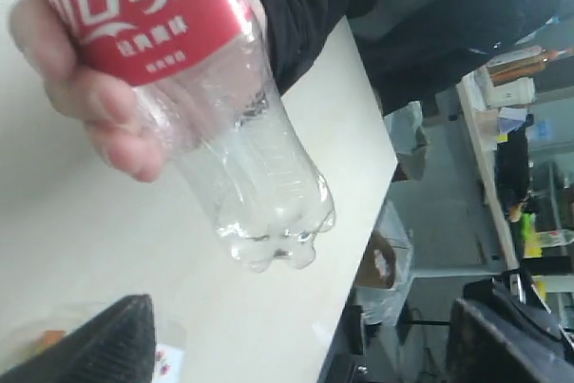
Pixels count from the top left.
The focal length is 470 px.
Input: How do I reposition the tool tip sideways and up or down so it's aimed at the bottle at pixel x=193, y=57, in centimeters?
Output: Centering the claw on the bottle at pixel x=193, y=57 means moving it 3.6 centimeters left and 6.4 centimeters up.
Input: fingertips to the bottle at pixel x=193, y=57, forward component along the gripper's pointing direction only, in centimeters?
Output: Moving straight along its axis, the tool tip reaches the level of the bottle at pixel x=193, y=57 after 5.4 centimeters.
